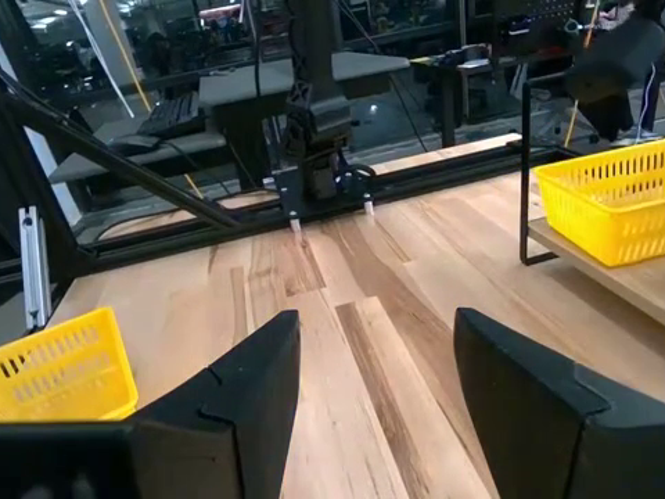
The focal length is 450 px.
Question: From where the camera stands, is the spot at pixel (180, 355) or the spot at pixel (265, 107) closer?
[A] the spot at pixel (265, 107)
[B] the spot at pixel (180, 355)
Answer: B

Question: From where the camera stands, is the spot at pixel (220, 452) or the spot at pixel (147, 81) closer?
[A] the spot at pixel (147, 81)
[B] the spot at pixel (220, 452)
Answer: B

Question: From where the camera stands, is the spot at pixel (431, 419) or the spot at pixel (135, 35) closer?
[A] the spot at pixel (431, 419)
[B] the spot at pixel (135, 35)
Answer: A

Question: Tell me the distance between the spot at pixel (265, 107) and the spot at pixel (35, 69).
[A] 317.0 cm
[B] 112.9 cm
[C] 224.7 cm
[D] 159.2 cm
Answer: A

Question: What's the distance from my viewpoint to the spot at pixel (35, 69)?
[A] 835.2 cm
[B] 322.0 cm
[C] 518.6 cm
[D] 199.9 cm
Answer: B

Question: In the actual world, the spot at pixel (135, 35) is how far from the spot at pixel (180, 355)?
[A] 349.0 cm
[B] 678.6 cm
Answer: A

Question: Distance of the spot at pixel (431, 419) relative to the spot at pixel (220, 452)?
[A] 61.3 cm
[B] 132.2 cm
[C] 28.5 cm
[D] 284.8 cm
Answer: C

